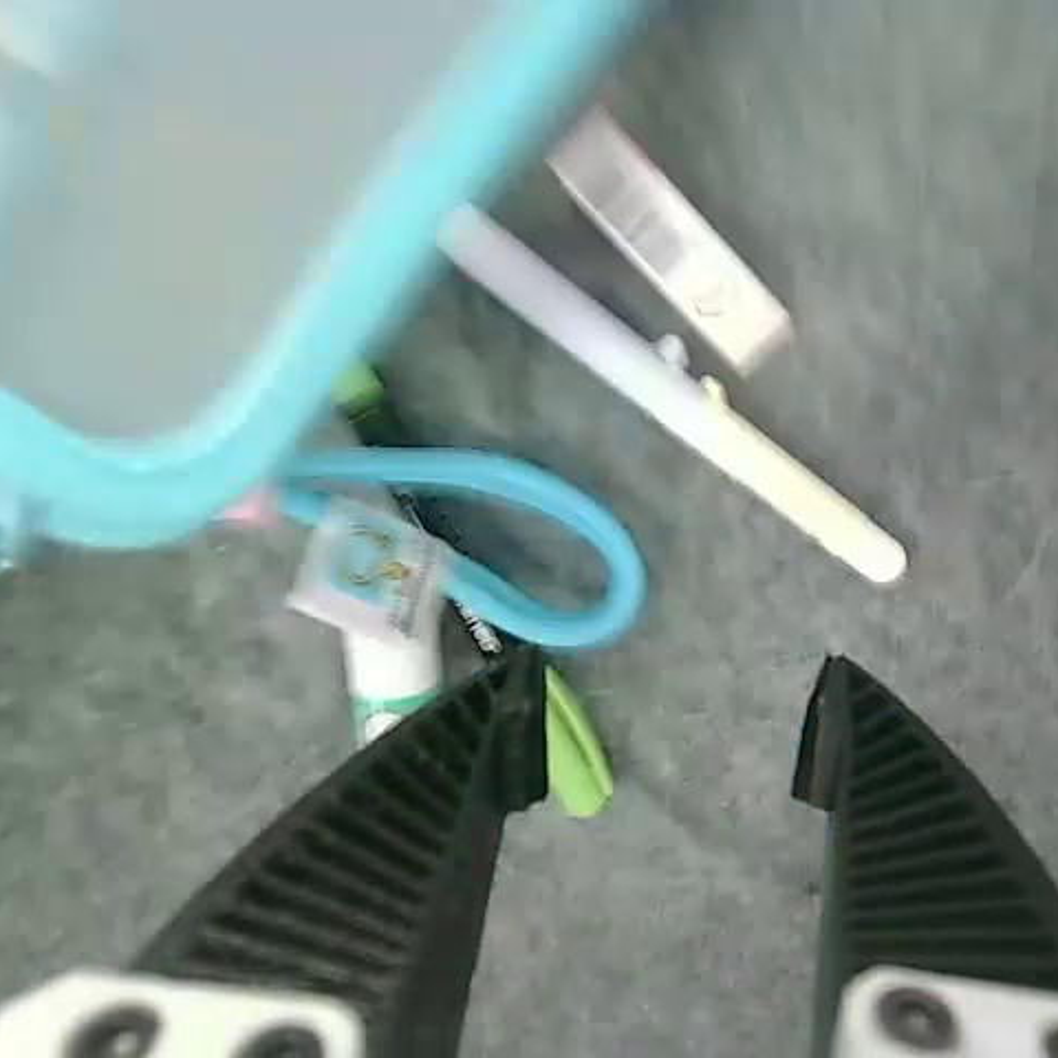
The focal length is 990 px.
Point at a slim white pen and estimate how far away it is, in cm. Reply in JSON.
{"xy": [682, 408], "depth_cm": 23.0}
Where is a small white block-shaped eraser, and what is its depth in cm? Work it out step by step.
Position in the image: (668, 239)
Endpoints: (568, 134), (769, 351)
Size in the image = sqrt((769 - 568)**2 + (351 - 134)**2) = 296 px
True size ~ 6.6 cm
Distance = focal length * true size / size in the image = 990 * 6.6 / 296 = 22.1 cm
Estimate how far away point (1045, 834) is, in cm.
26.3
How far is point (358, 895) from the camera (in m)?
0.090
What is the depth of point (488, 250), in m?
0.224
